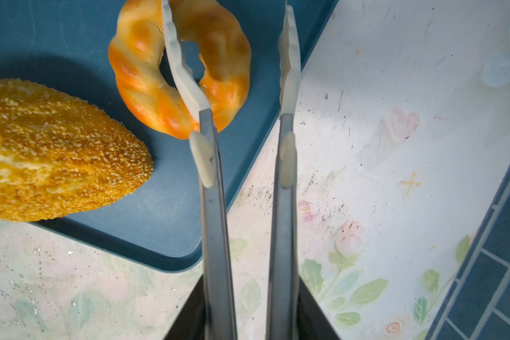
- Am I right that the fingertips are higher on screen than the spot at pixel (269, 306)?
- Yes.
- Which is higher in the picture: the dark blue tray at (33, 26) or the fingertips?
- In the picture, the dark blue tray at (33, 26) appears higher than the fingertips.
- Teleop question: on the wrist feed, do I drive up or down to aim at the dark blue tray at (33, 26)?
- Head up to aim at the dark blue tray.
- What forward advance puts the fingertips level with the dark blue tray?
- The dark blue tray is 0.127 m ahead.
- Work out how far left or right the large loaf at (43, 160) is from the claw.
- Roughly 0.128 m left for the large loaf at (43, 160).
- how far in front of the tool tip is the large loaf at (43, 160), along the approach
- About 0.059 m.
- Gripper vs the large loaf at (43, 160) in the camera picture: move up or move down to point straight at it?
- Up, in the camera frame.
